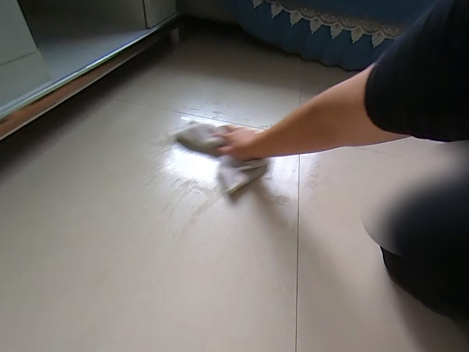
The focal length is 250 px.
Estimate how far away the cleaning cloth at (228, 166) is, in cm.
59.4
